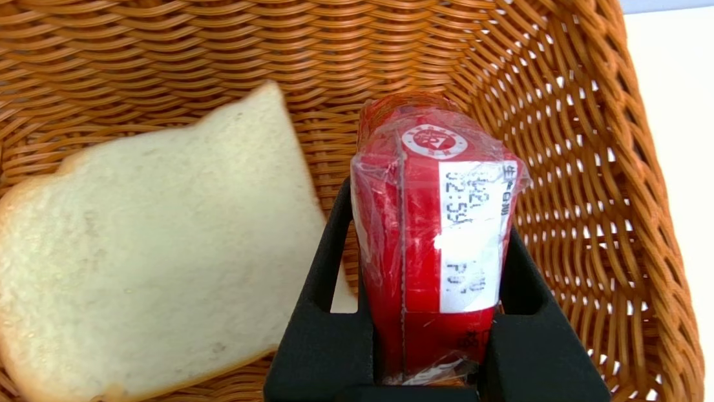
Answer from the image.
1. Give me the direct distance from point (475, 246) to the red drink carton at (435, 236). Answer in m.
About 0.008 meters.
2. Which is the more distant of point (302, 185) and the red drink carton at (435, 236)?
I think point (302, 185).
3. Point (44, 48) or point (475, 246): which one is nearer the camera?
Point (475, 246).
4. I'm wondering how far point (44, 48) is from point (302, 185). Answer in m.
It comes to 0.111 meters.
